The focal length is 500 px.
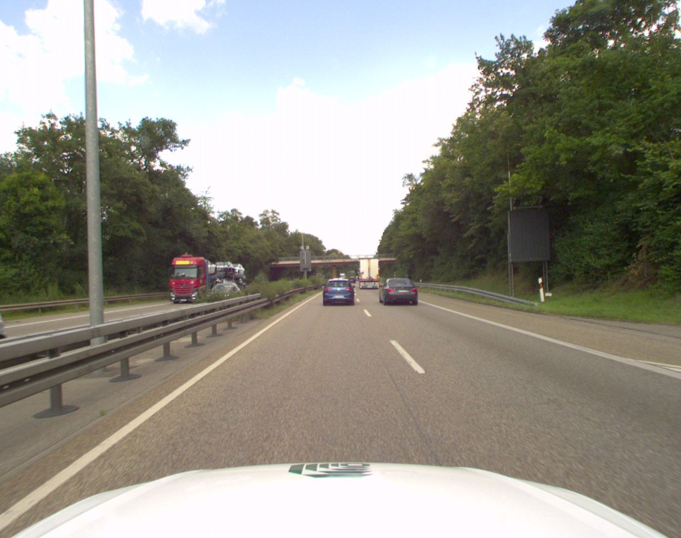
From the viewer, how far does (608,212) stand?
21949 millimetres

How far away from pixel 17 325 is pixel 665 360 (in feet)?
46.1

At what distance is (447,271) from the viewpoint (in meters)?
56.7

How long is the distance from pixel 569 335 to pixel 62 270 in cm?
3886

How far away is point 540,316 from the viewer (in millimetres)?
20091

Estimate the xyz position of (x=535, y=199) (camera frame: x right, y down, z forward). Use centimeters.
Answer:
(1095, -388, 2865)

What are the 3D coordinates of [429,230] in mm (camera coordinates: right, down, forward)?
(9886, -4316, 56474)

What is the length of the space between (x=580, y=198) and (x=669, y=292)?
860 cm

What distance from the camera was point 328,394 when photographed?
6.66 meters

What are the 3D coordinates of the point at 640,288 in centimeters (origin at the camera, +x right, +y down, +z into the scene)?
(1128, 75, 1922)

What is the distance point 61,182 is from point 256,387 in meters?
36.9

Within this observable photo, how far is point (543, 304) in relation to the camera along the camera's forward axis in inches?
871

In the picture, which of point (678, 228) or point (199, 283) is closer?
point (678, 228)

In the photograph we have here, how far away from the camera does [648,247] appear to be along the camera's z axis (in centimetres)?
1898

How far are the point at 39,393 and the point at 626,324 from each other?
1506cm

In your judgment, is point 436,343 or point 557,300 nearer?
point 436,343

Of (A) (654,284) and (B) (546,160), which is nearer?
(A) (654,284)

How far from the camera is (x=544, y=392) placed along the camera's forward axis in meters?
6.59

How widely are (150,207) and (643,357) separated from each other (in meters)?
45.4

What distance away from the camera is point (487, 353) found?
10054mm

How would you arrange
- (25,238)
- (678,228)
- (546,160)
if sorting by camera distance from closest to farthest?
(678,228) < (546,160) < (25,238)

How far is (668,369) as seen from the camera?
8.23 meters

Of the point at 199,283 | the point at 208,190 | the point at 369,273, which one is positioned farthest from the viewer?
the point at 208,190
